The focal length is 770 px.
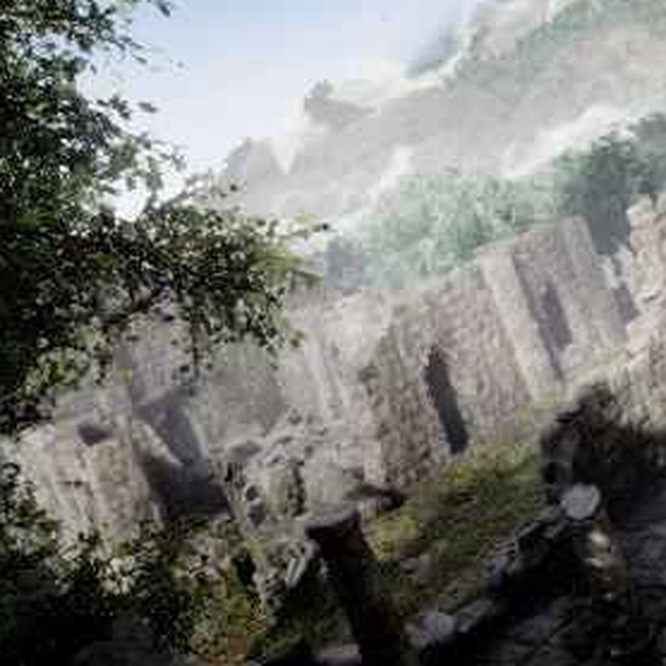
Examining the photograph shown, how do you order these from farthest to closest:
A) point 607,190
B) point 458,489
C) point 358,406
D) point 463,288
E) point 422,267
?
point 422,267 → point 607,190 → point 463,288 → point 358,406 → point 458,489

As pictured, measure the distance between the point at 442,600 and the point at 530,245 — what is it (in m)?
16.5

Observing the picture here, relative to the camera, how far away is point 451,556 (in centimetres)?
1980

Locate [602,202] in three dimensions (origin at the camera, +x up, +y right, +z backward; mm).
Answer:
(6638, 13791, -37053)

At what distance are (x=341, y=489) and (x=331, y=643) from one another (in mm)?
7631

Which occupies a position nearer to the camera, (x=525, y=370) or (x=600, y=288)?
(x=525, y=370)

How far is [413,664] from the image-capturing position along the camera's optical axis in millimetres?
8660

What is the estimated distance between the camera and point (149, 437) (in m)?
32.3

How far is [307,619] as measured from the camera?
20732mm

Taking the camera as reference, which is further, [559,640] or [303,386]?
[303,386]

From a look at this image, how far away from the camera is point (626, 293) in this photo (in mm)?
42964

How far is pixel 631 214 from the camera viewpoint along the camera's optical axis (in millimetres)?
16156

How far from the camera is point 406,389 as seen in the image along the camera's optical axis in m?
26.5

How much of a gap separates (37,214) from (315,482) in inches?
933

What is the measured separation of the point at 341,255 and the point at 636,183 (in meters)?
43.6

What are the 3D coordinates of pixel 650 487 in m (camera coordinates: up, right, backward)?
(-3.00, 6.23, -14.61)

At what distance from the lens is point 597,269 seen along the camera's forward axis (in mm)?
31772

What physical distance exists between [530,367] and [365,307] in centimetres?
1075

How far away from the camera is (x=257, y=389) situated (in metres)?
45.8

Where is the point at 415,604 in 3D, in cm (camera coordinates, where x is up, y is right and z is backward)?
(-631, 207, -1868)

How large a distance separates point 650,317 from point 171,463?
22.1 metres

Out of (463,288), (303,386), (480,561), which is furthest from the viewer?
(303,386)

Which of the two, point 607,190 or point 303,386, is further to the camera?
point 303,386
